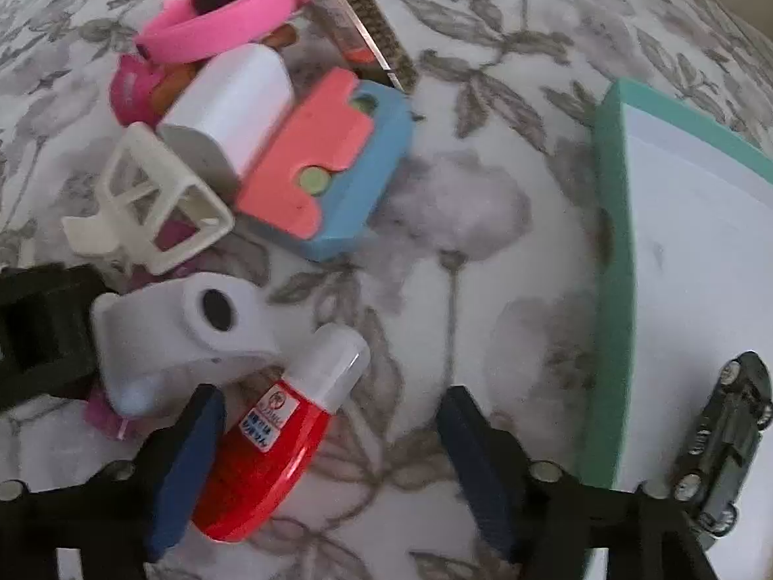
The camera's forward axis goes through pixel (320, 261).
Compute the position of the red bottle relative to the camera in millimetres. Axis convention: x forward, y left, z up.
(103, 18, -46)

Find the white clip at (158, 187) in the camera frame (x forward, y left, z up) and report its coordinates in millimetres.
(114, 52, 30)

